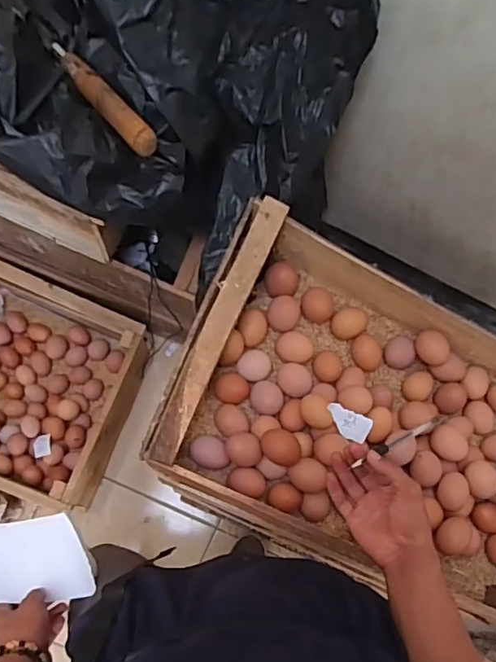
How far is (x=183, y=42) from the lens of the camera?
37.35 inches

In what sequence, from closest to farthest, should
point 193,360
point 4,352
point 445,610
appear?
point 445,610, point 193,360, point 4,352

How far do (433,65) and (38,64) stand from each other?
0.571m

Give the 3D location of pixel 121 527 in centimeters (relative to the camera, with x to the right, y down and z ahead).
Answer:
(-30.6, 48.9, 126.9)

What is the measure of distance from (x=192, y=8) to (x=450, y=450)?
71.7 cm

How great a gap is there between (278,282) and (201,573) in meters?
0.384

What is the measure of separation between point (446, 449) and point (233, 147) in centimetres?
61.6

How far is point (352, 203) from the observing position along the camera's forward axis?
1.342 meters

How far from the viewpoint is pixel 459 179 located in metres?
1.125

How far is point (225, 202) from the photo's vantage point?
3.302 feet

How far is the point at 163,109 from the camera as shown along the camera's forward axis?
943mm

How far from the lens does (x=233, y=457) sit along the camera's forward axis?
25.98 inches

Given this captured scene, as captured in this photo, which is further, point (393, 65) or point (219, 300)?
point (393, 65)

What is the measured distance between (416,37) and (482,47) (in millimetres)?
99

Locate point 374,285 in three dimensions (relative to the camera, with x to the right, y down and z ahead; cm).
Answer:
(16.9, -4.2, 74.4)

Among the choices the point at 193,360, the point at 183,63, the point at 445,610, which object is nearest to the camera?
the point at 445,610

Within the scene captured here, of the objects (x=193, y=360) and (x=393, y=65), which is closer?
(x=193, y=360)

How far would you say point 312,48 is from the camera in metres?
0.971

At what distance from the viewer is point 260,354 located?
2.434 ft

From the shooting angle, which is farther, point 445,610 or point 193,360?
point 193,360

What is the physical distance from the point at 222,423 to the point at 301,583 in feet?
0.891

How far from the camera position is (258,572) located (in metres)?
0.511

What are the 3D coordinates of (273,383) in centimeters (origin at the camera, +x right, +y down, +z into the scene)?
(3.7, 8.1, 73.1)
